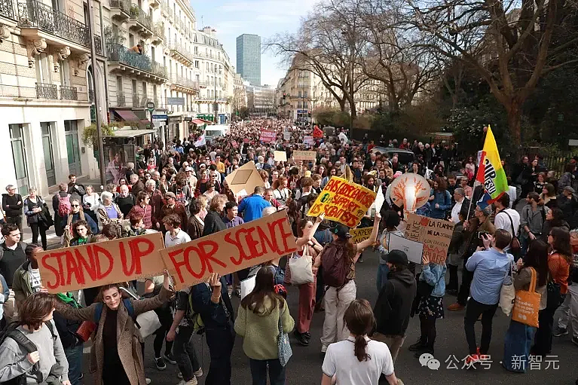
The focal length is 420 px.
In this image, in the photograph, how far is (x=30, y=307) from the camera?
3.02m

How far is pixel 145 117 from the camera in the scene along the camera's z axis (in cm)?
2817

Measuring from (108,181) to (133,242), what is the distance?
1371cm

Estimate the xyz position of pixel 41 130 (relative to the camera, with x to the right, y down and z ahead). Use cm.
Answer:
(-990, -247, 1670)

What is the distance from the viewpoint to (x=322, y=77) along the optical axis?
1460 inches

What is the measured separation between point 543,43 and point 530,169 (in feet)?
17.0

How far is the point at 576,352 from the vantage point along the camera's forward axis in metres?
5.12

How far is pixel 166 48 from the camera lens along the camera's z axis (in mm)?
37219

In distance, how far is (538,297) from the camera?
437 centimetres

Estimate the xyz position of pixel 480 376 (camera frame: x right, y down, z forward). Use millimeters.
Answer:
(2141, 2056, 4664)

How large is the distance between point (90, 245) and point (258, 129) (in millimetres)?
39783

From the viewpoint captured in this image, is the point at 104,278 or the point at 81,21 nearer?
the point at 104,278

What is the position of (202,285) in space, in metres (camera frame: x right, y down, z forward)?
(-0.80, 0.85, 3.84)

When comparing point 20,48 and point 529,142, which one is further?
point 529,142

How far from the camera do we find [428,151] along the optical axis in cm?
1939

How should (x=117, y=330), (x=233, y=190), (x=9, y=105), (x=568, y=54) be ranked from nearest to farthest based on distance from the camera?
(x=117, y=330)
(x=233, y=190)
(x=9, y=105)
(x=568, y=54)

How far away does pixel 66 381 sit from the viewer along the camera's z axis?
11.1 ft

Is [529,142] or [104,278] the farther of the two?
[529,142]

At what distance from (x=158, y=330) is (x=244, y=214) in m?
3.11

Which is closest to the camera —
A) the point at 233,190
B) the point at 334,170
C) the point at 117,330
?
the point at 117,330

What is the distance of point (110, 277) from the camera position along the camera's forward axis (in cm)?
360

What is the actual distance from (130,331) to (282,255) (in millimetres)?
1456

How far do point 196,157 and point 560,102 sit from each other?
16.4 meters
